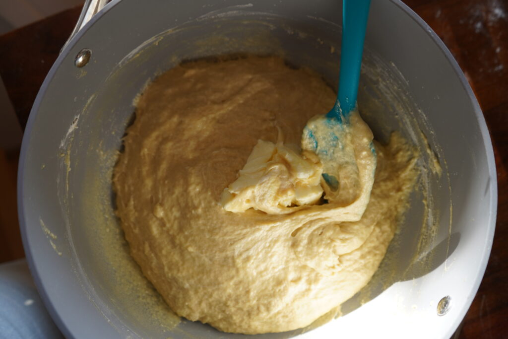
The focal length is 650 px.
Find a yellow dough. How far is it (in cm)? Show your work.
Location: (251, 237)
Edge pixels: (140, 97), (353, 294)
Size in pixels = sqrt((353 - 140)^2 + (294 - 97)^2) = 290 px
Actual size ≈ 18.0 cm
Distance from the camera = focal length * actual size / size in pixels = 650 * 18.0 / 290 = 40.3 cm
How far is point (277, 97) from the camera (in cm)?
41.3
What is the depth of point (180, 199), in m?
0.399
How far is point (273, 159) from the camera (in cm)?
39.6
